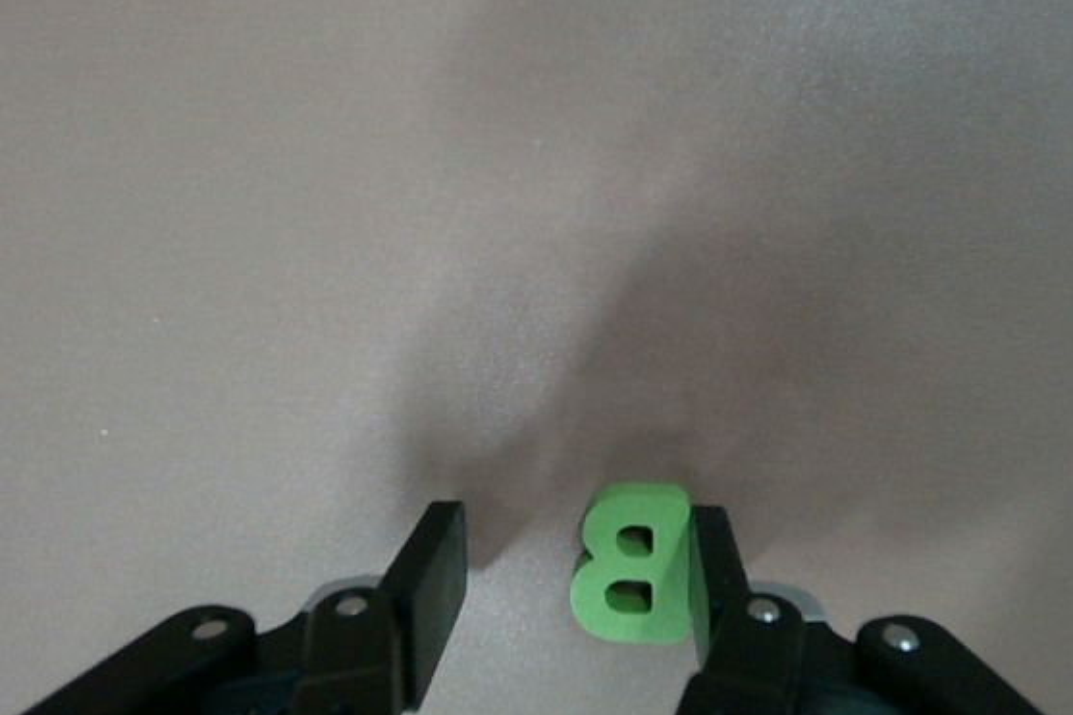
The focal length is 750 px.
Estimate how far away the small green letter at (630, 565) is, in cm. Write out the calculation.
Real span ≈ 3.3 cm
Edges: (630, 484), (630, 640)
Apparent span = 640 - 484 = 156 px
Depth = focal length * real span / apparent span = 750 * 3.3 / 156 = 15.9 cm
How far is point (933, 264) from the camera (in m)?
0.15
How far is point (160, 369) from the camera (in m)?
0.16
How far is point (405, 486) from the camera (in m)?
0.16
